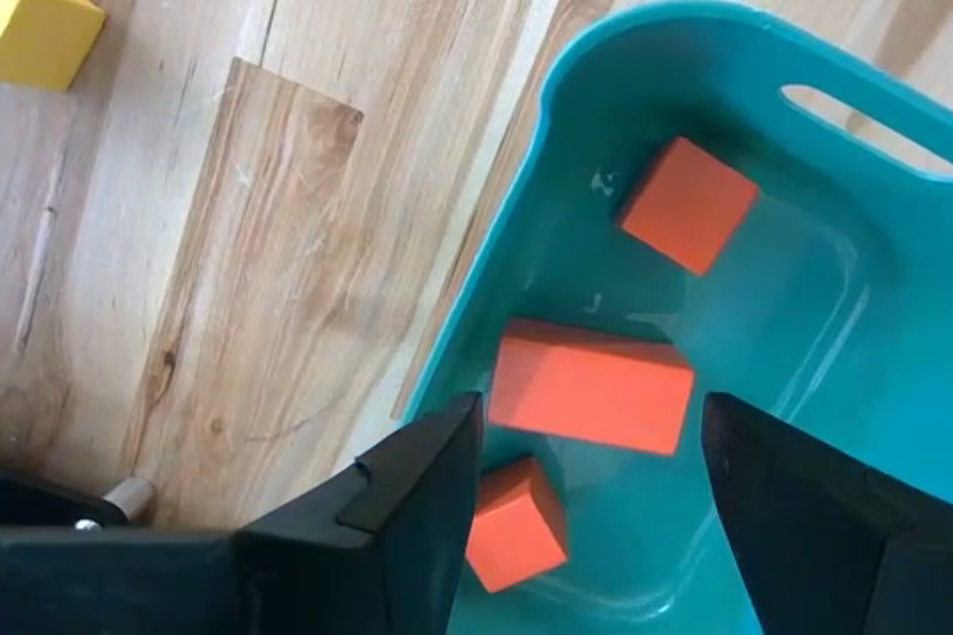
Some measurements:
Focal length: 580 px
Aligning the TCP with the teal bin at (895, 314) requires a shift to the right.
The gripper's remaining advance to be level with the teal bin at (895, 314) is 85 mm.
